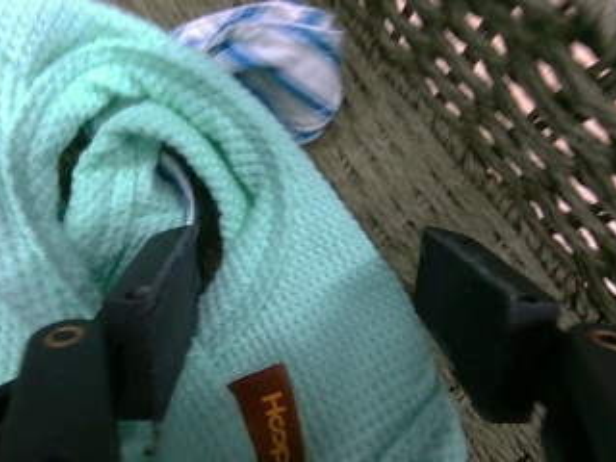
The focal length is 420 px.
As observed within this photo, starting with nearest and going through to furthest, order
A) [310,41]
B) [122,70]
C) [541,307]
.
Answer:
[541,307]
[122,70]
[310,41]

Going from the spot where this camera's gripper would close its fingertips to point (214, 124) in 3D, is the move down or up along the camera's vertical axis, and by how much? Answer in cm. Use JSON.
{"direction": "up", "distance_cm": 3.6}

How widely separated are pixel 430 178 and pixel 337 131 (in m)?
0.034

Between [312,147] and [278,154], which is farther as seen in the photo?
[312,147]

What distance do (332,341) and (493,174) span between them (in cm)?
7.6

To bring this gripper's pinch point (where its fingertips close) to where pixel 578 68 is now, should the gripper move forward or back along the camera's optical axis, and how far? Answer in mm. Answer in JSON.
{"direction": "back", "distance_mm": 25}

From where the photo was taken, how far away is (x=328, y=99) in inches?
5.31

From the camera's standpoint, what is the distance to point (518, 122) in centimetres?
11.4

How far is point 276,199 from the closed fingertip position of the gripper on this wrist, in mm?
18

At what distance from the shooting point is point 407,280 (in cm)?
12.4

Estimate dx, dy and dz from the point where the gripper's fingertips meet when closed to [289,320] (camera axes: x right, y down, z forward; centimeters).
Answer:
(-0.5, 1.7, -0.1)

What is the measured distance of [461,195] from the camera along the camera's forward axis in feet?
0.469

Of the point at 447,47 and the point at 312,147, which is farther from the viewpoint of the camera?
the point at 312,147

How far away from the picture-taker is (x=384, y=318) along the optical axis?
11.7 cm

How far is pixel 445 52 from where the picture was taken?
11.9 cm

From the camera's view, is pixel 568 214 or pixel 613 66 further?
pixel 568 214

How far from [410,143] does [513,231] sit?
0.044 meters

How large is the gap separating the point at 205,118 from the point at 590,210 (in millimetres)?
103

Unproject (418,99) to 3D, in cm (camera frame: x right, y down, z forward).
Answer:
(3.7, -4.4, 14.3)

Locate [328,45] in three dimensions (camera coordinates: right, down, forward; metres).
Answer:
(0.006, -0.058, 0.131)

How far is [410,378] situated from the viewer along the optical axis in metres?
0.111

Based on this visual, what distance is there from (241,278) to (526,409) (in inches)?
2.77

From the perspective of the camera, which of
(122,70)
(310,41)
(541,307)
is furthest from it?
(310,41)

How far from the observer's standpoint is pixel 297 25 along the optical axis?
0.416 ft

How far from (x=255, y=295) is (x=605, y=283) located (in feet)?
0.332

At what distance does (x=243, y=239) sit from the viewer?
0.117m

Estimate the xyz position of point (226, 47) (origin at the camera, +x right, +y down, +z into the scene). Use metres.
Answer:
(-0.023, -0.051, 0.114)
